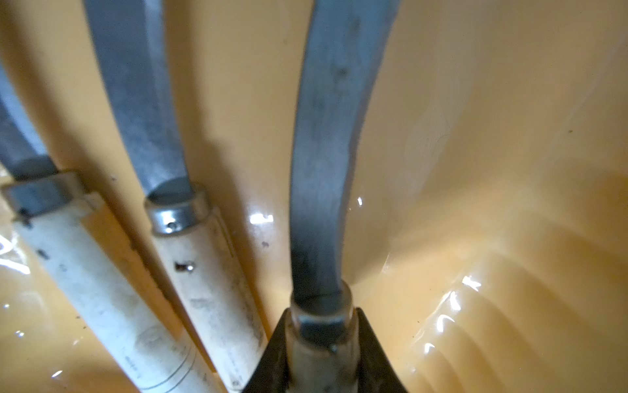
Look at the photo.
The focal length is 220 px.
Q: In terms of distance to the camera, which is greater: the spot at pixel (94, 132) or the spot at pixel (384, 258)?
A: the spot at pixel (384, 258)
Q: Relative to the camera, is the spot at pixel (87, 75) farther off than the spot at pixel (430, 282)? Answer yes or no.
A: no
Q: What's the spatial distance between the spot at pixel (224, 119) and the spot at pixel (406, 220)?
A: 7.8 cm
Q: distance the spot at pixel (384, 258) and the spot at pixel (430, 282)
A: 3.0 cm
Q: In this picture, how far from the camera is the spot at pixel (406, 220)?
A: 9.3 cm
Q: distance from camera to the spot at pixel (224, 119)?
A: 7.1 cm
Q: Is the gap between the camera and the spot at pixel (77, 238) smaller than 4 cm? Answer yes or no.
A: no
